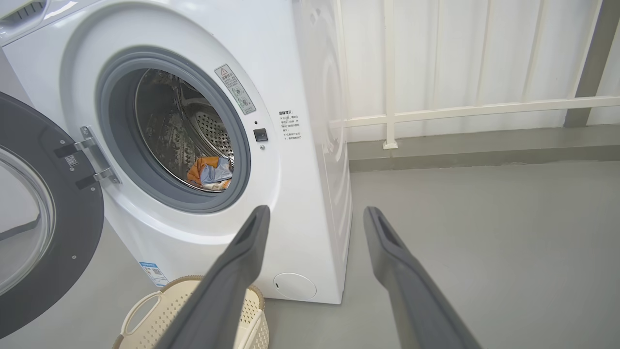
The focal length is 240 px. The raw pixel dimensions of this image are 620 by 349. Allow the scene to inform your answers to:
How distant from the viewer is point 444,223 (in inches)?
29.18

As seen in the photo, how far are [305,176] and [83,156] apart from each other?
464mm

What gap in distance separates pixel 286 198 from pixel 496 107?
1039 millimetres

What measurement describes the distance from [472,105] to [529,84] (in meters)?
0.21

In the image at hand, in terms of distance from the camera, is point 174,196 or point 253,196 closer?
point 253,196

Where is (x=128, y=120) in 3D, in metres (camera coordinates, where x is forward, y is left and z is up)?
(0.498, 0.387, 0.114)

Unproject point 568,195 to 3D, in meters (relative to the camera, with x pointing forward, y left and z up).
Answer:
(0.734, -0.868, -0.073)

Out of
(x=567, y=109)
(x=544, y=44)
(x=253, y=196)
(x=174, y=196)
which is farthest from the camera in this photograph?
(x=567, y=109)

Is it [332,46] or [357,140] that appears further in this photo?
[357,140]

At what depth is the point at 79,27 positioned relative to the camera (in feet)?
1.17

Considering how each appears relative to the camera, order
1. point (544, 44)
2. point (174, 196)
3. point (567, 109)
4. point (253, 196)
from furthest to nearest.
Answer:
1. point (567, 109)
2. point (544, 44)
3. point (174, 196)
4. point (253, 196)

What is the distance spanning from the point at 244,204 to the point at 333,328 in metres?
0.34

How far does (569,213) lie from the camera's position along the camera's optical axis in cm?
67.1

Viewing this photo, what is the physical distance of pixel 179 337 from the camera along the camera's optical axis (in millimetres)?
50

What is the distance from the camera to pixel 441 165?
3.334ft

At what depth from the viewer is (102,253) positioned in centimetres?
92.3

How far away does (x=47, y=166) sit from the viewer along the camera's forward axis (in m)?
0.42

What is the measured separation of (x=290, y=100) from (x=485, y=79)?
3.347 ft

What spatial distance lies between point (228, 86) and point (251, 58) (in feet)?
0.22

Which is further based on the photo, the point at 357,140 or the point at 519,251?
the point at 357,140

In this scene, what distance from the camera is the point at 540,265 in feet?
1.80

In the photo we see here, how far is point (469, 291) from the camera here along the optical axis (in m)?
0.54

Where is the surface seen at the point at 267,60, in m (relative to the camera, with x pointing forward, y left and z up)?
(0.324, 0.055, 0.157)
